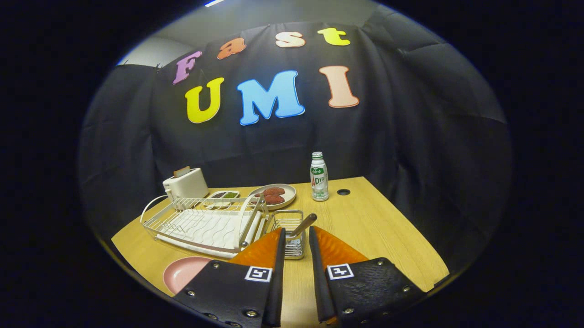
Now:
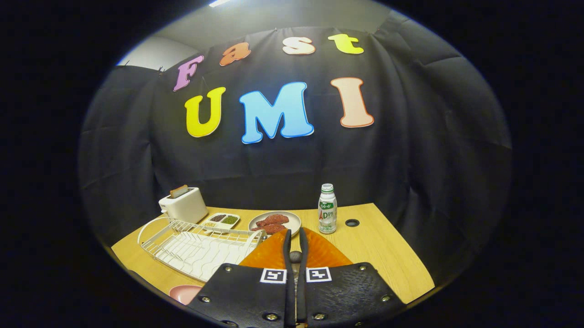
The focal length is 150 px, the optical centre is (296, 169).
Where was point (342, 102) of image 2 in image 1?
[330, 86]
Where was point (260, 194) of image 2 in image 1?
[258, 171]
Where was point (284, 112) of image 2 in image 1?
[278, 96]
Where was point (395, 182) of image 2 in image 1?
[383, 158]
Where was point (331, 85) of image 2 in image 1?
[320, 73]
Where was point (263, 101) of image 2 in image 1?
[258, 88]
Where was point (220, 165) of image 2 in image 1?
[220, 146]
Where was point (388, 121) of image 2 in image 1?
[373, 102]
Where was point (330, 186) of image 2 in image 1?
[319, 153]
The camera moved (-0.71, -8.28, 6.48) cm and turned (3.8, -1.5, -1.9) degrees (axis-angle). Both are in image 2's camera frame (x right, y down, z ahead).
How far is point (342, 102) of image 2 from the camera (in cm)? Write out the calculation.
In image 1: (330, 86)
Lens distortion: too large to triangulate
Depth: about 58.5 cm
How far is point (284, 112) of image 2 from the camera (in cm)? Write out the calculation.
In image 1: (278, 96)
Lens distortion: too large to triangulate
Depth: about 61.8 cm
